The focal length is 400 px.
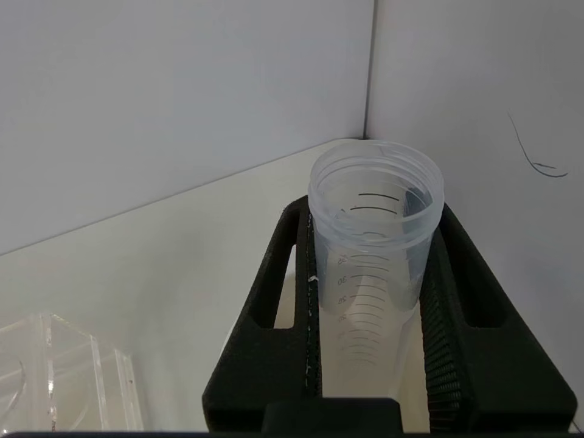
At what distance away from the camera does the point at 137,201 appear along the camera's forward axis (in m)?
0.276

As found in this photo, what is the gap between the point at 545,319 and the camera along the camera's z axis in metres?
0.172

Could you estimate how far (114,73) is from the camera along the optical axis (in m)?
0.204

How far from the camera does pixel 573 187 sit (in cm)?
13.3

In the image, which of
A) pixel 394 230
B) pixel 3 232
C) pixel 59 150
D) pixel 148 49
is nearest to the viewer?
pixel 394 230

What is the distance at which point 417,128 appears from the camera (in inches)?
8.87

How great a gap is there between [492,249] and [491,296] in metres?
0.126

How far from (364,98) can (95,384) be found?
0.237 meters

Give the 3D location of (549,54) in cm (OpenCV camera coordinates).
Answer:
(8.7, -5.5, 12.5)

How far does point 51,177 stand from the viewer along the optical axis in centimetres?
23.7

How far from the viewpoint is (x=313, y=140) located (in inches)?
11.53

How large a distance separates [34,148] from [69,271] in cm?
8.0

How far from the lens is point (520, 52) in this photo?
0.447ft

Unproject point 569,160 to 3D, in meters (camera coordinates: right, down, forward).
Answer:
(0.099, -0.021, 0.131)

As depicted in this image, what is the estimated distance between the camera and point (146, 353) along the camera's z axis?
0.738 feet

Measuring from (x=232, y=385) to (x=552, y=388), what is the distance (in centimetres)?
5.6

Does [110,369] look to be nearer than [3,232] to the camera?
Yes

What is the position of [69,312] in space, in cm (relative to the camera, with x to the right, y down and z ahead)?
(-12.9, 5.5, 24.3)

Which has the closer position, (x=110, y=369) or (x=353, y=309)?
(x=353, y=309)

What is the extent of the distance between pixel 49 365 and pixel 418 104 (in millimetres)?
224

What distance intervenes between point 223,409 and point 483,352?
0.048m

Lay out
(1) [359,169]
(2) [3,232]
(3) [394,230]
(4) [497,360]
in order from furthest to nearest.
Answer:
1. (2) [3,232]
2. (1) [359,169]
3. (3) [394,230]
4. (4) [497,360]
